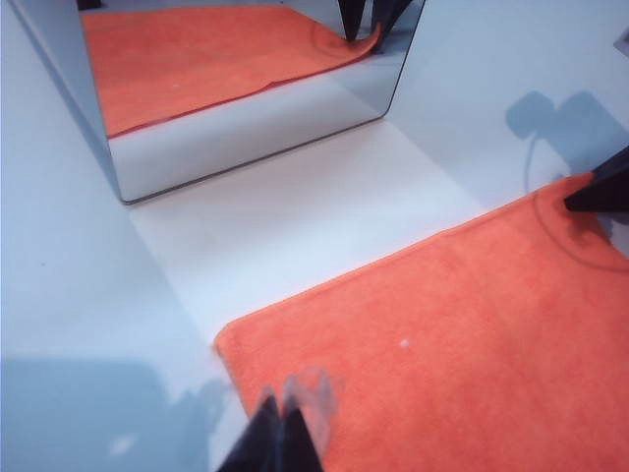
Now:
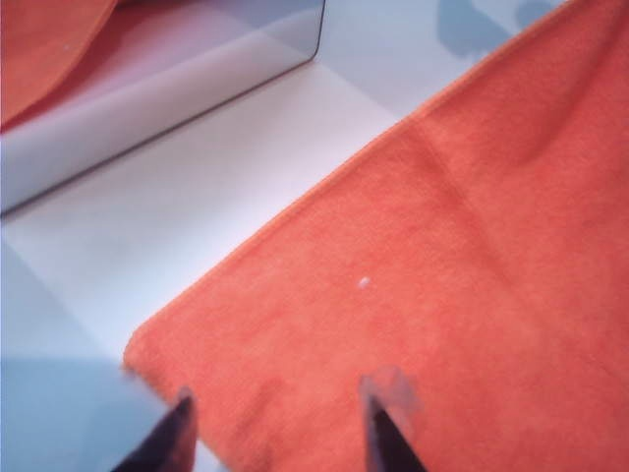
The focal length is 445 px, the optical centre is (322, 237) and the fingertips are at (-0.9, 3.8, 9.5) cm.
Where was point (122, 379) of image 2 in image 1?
[209, 356]
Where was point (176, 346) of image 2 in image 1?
[253, 345]
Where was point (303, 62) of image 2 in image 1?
[374, 118]
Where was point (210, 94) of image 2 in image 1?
[295, 135]
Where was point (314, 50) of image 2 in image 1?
[385, 109]
